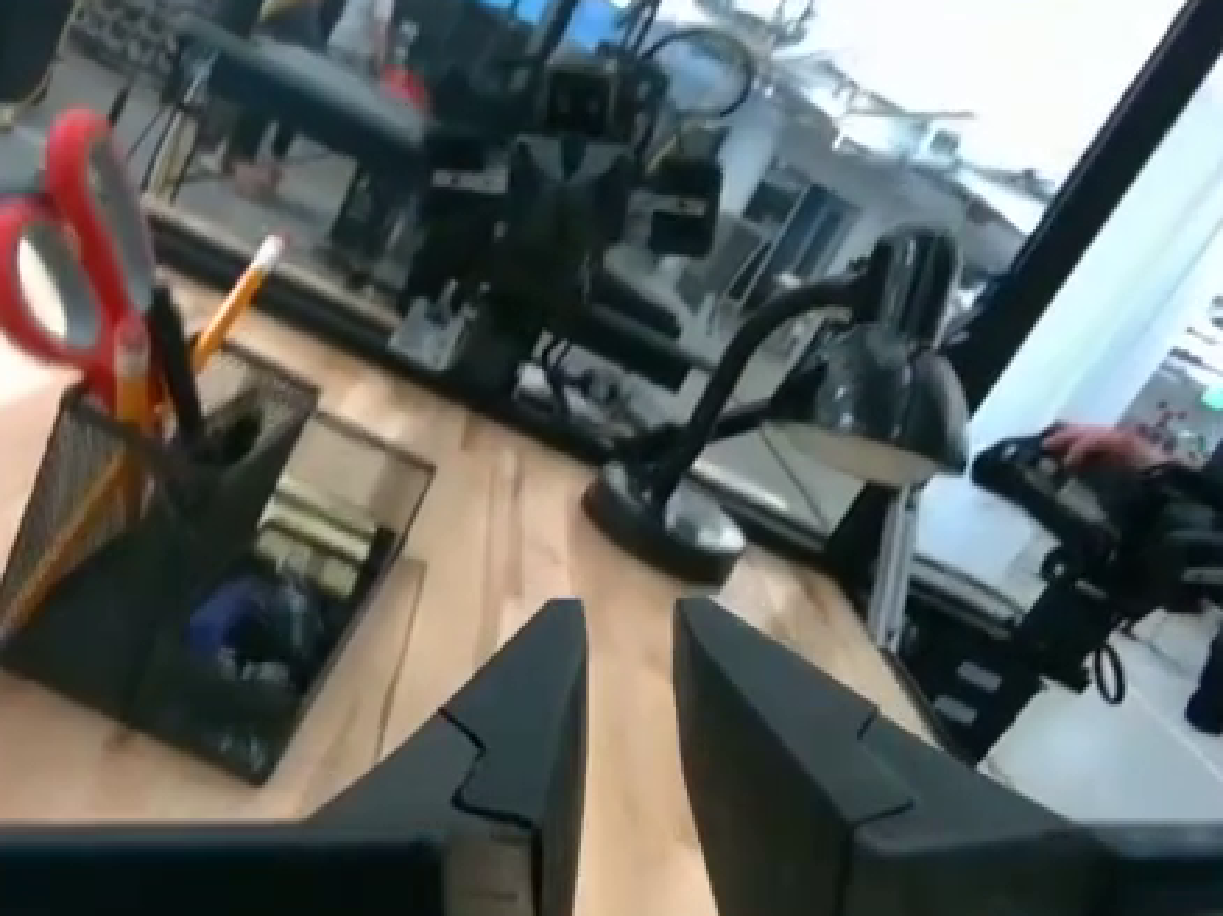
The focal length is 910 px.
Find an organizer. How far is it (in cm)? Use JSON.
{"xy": [90, 635], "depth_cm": 25.9}
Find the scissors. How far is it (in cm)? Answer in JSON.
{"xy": [73, 222], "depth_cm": 22.8}
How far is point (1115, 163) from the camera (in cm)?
64.9
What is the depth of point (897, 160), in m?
3.142
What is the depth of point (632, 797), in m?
0.319
